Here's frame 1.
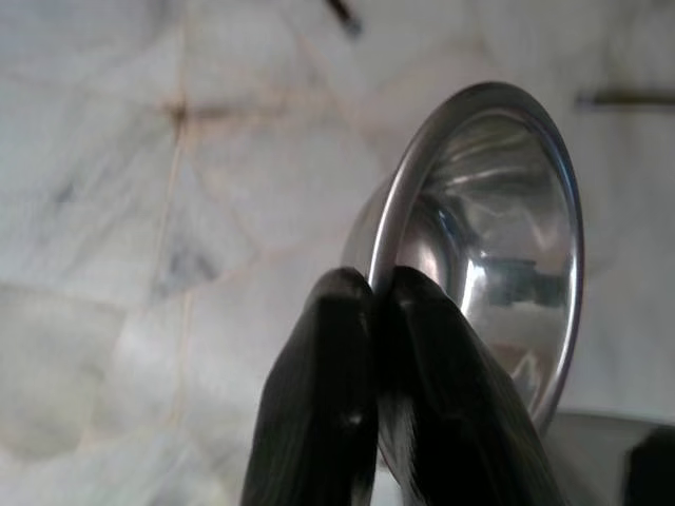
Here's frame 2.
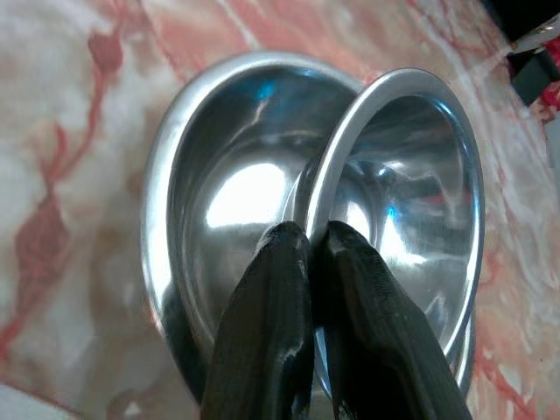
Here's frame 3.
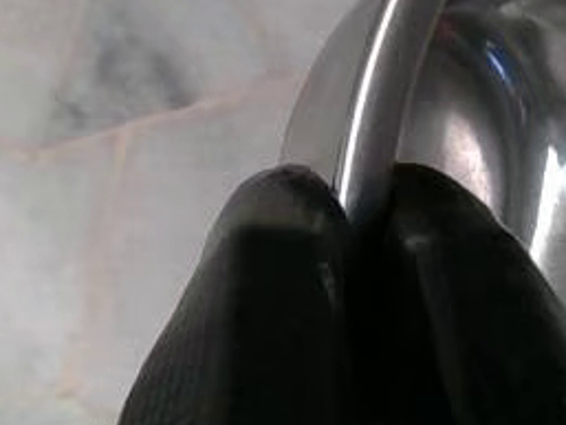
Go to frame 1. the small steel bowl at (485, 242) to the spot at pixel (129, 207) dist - 63 cm
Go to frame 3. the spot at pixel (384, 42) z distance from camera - 9 cm
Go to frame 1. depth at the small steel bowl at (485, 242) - 18 cm
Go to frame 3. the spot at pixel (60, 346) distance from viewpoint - 68 cm
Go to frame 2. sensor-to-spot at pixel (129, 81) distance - 15 cm
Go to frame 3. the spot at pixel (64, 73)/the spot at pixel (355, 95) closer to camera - the spot at pixel (355, 95)
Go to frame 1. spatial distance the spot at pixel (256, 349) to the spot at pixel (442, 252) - 54 cm
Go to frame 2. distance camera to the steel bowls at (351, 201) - 17 cm
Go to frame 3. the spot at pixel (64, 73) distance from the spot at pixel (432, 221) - 62 cm
